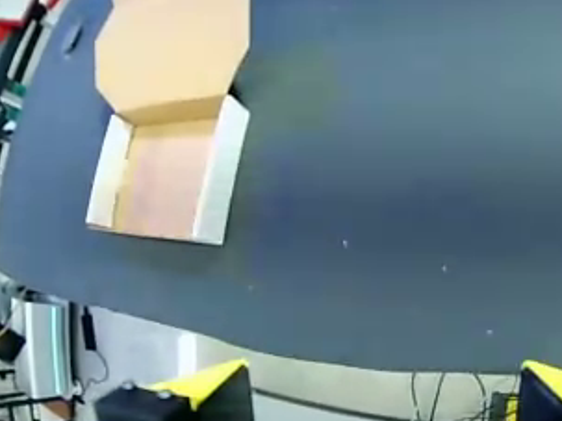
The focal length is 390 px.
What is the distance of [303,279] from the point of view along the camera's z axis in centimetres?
34.2

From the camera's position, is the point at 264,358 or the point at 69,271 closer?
the point at 69,271

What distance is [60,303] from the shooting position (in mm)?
1612

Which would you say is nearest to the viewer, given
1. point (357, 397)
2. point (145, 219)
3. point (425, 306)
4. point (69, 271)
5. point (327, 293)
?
point (425, 306)

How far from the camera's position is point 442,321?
0.278 metres

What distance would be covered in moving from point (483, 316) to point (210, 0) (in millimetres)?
384

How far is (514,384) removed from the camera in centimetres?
79.8

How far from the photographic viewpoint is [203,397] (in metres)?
0.088

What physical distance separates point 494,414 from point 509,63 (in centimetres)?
89.7

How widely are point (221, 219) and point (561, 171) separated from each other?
0.315 metres

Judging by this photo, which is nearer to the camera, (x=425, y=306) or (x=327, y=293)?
(x=425, y=306)

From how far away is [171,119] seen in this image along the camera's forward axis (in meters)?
0.448

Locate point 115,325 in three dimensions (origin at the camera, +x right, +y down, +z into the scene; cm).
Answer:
(-75.6, 48.6, 156.9)

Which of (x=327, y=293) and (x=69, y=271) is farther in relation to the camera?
(x=69, y=271)

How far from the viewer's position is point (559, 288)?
238 millimetres

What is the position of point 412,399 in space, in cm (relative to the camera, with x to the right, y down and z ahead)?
(32.9, 51.0, 90.8)

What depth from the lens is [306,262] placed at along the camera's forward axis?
343 mm

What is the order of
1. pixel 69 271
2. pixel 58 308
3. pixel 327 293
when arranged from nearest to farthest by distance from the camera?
pixel 327 293, pixel 69 271, pixel 58 308

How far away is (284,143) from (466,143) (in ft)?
0.565

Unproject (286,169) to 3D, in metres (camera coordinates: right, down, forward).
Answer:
(0.005, -0.039, 0.372)

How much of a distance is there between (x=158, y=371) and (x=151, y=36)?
1335 mm

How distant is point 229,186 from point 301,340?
0.166 meters

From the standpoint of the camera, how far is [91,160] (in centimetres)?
54.5
